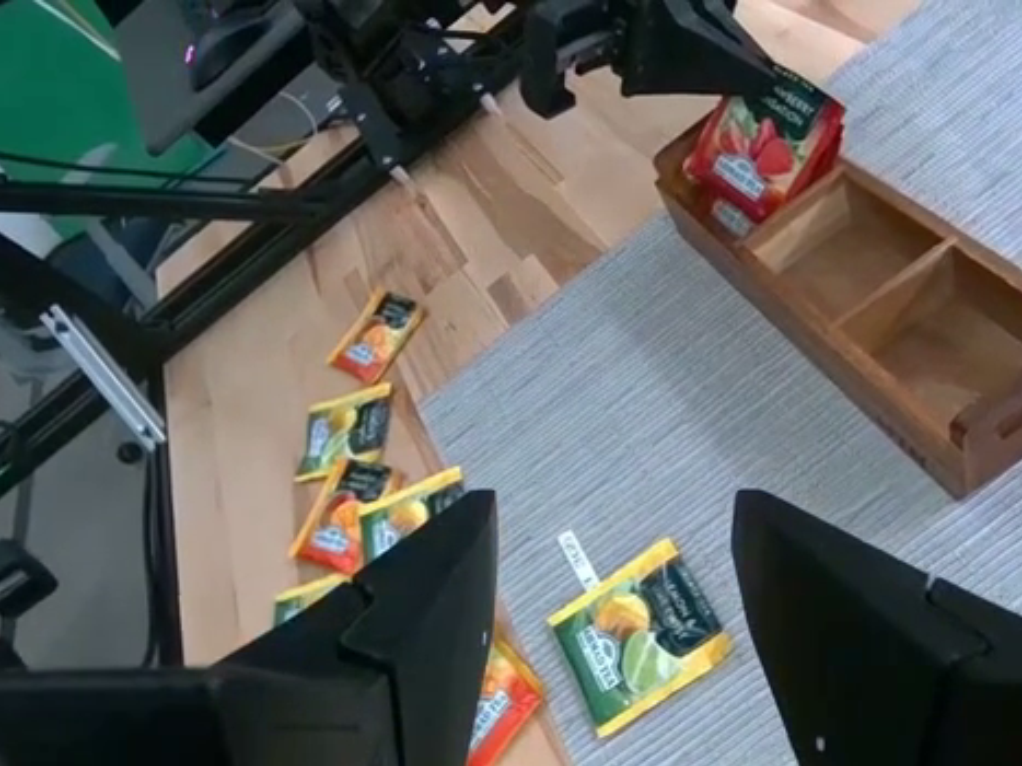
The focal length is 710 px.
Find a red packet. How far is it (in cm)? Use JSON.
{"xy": [762, 128], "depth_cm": 37.7}
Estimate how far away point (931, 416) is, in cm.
28.5
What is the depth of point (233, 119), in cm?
90.1
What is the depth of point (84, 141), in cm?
296.2
